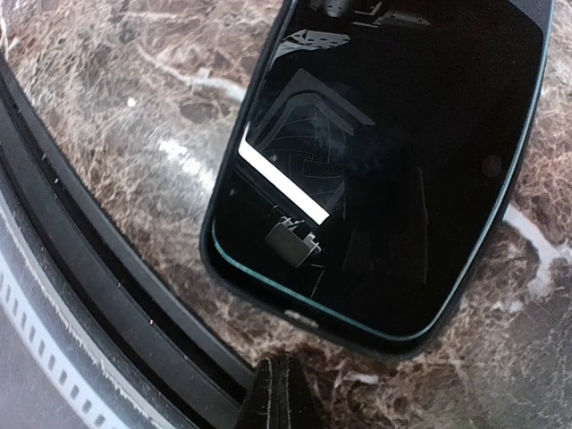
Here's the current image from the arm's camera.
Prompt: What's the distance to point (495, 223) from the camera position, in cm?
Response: 6.7 cm

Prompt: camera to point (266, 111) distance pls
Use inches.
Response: 3.2 in

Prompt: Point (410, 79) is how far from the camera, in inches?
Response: 2.8 in

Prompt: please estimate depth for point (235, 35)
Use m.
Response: 0.093 m

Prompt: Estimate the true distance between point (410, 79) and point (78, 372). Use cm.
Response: 19.4 cm

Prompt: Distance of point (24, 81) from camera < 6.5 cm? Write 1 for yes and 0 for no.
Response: 0

